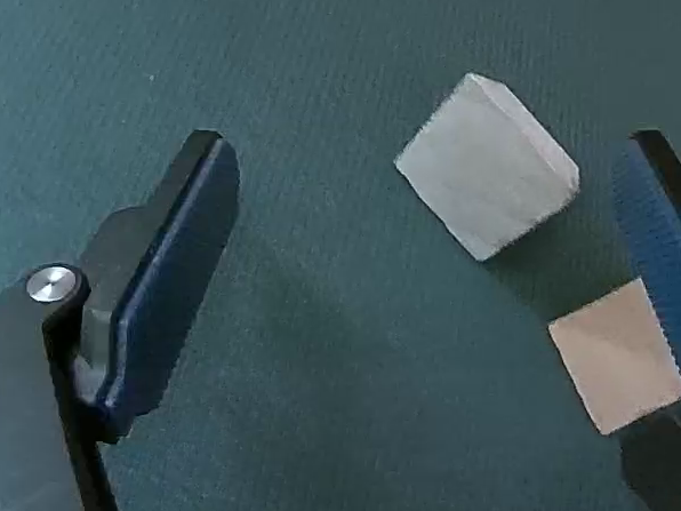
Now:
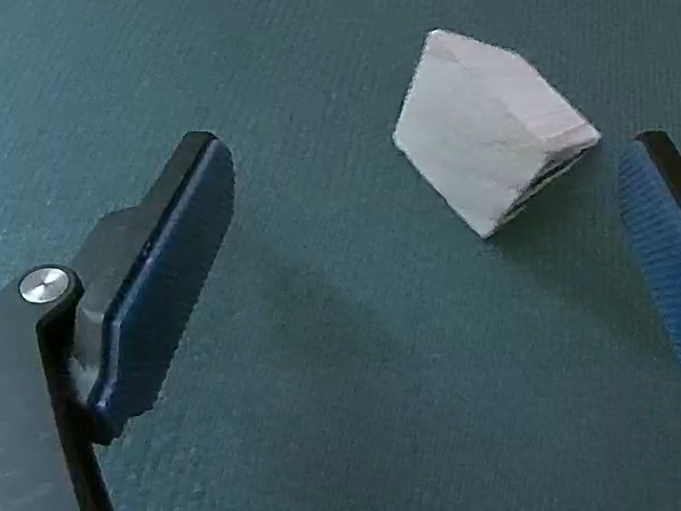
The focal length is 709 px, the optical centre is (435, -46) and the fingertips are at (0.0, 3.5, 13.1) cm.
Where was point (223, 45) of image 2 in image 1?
[226, 36]
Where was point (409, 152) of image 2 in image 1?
[409, 173]
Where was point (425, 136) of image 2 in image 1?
[431, 153]
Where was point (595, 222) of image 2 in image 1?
[578, 249]
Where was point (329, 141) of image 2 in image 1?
[329, 145]
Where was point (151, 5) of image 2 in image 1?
out of view
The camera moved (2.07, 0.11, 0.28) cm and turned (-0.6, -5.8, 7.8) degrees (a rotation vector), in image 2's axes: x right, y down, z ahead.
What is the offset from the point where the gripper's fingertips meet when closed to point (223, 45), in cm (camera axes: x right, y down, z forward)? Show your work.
Match in image 1: (226, 36)
Lens distortion: small
With the camera's turn undone = (226, 36) rotated by (0.6, 5.8, -7.8) degrees = (314, 49)
Parallax in x = 314 - 223 = 91 px
Pixels from centre = 314 - 435 = -121 px
Depth = (focal length * move right - pixels from centre * move ahead) / parallax = (709 * 2.07 - (-121) * 0.28) / 91 = (1467.63 - (-33.88)) / 91 = 1501.51 / 91 = 16.5 cm
Right of the camera ~ -5.1 cm
Down from the camera ~ 2.2 cm
Offset = (right, down, depth) - fingertips = (-5.1, 2.2, 16.5) - (0.0, 3.5, 13.1) = (-5.1, -1.3, 3.4) cm
Would closing now pinch that exact spot? no
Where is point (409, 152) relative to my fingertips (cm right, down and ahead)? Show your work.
Match in image 1: (409, 173)
Lens distortion: small
With the camera's turn undone = (409, 173) rotated by (0.6, 5.8, -7.8) degrees = (510, 162)
Parallax in x = 510 - 409 = 101 px
Pixels from centre = 510 - 435 = 75 px
Depth = (focal length * move right - pixels from centre * move ahead) / parallax = (709 * 2.07 - 75 * 0.28) / 101 = (1467.63 - 21) / 101 = 1446.63 / 101 = 14.3 cm
Right of the camera = (x - centre x) * depth / focal length = (409 - 435) * 14.3 / 709 = -0.5 cm
Down from the camera = (y - centre y) * depth / focal length = (152 - (-46)) * 14.3 / 709 = 4.0 cm
Offset = (right, down, depth) - fingertips = (-0.5, 4.0, 14.3) - (0.0, 3.5, 13.1) = (-0.5, 0.5, 1.2) cm
Would closing now pinch that exact spot? maybe
